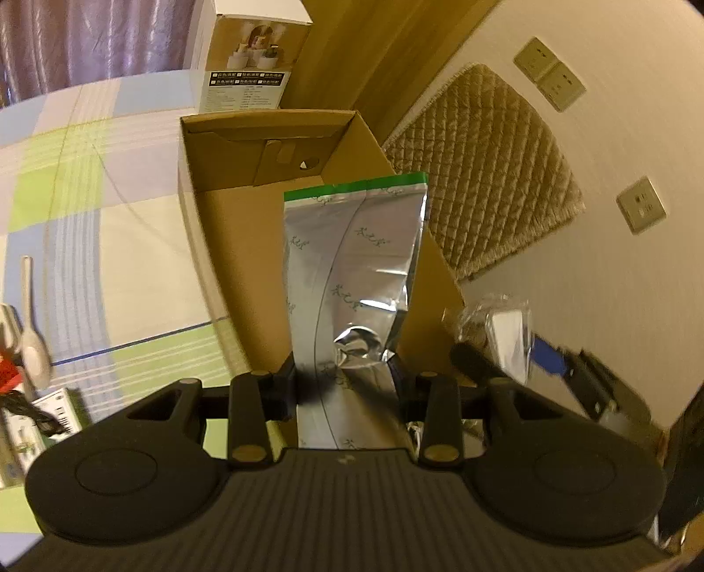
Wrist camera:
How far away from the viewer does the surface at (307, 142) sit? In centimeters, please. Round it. ~38 cm
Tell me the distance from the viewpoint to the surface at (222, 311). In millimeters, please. ~224 mm
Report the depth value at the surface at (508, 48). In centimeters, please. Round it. ~55 cm
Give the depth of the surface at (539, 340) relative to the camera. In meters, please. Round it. ~0.21 m
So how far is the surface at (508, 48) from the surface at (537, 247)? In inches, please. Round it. ~19 in
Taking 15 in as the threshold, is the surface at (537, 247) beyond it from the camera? Yes
